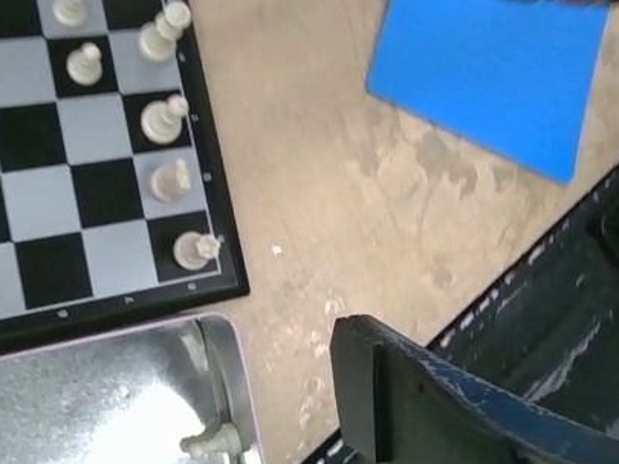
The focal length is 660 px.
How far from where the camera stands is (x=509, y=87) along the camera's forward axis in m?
0.451

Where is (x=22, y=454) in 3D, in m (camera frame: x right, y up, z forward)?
(-0.129, -0.101, 0.279)

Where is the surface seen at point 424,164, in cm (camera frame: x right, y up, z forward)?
(6.6, 4.1, 41.4)

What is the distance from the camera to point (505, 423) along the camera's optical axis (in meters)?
0.092

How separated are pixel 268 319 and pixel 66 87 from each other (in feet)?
0.515

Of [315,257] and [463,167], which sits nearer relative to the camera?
[315,257]

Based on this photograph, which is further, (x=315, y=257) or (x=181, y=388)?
(x=315, y=257)

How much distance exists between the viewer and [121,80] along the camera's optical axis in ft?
1.019

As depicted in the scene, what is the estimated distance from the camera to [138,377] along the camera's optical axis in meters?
0.309

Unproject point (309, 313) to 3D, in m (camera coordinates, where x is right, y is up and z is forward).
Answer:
(-0.002, -0.044, 0.363)

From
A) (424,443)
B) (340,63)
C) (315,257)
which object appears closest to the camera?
(424,443)

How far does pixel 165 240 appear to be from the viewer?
1.022 ft

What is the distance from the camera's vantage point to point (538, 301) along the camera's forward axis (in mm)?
436

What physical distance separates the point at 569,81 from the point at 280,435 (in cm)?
30.7

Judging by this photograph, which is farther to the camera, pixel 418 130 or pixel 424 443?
pixel 418 130

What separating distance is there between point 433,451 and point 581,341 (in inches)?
14.64

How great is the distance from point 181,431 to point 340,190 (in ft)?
0.522

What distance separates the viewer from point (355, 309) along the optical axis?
377mm

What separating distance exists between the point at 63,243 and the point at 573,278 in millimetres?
322

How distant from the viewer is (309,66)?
38.4 centimetres

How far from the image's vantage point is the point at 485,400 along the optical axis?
0.101m

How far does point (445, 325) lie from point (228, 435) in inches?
6.08

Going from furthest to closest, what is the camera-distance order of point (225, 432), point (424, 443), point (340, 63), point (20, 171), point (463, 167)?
point (463, 167) > point (340, 63) > point (225, 432) > point (20, 171) > point (424, 443)
